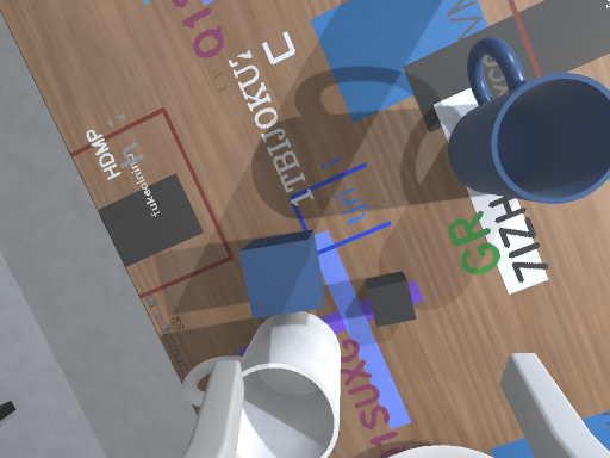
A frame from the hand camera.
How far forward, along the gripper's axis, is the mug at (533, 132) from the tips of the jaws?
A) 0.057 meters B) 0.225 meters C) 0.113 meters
B)
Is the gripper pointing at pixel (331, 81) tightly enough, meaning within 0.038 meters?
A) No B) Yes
B)
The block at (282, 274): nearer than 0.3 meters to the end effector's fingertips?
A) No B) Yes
B)
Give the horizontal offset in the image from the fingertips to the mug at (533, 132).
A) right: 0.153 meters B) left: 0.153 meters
A)
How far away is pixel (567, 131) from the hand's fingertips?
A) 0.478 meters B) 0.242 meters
B)
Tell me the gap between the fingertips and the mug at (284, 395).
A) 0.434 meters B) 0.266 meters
B)
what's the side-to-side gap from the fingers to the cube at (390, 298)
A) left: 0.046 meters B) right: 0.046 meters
B)
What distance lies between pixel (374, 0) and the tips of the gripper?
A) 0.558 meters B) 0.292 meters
B)
